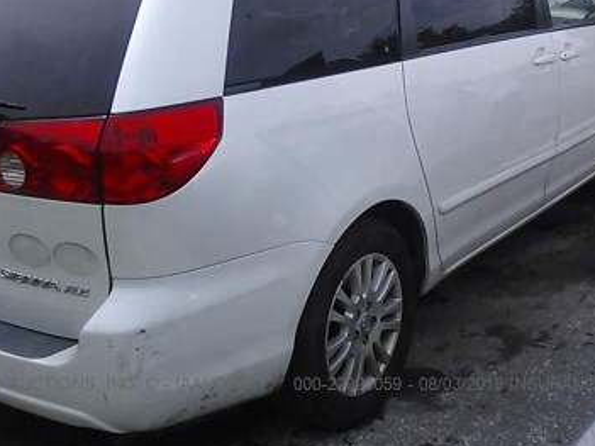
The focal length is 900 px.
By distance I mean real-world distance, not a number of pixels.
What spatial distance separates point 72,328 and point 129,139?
22.7 inches

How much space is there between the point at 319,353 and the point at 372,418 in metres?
0.49

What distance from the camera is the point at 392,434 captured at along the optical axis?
3.22m

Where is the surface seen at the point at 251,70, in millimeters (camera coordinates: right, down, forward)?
(-137, -455, 2658)

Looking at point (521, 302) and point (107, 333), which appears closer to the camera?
point (107, 333)

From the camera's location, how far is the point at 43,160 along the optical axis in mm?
2426

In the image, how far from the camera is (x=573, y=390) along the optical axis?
3.50 metres

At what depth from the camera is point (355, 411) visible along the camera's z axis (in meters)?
3.20

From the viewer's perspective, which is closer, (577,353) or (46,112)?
(46,112)

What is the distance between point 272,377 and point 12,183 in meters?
0.98

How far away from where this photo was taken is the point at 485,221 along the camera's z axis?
12.8 feet

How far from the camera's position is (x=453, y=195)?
3.56 meters

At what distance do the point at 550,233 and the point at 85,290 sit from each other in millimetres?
3384

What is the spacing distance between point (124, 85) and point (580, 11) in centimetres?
311

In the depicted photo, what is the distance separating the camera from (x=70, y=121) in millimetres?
2405

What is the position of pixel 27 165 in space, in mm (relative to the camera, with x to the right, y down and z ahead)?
(-743, -159, 2457)

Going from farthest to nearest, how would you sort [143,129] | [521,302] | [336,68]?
[521,302] → [336,68] → [143,129]

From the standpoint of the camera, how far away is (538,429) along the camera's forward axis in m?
3.23

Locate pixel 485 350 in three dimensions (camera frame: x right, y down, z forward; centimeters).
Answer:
(79, 54, 384)

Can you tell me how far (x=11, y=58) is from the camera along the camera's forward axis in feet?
8.48

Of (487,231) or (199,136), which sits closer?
(199,136)

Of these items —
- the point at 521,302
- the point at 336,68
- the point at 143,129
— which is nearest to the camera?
the point at 143,129

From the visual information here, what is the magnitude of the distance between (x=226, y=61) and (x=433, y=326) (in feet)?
6.39
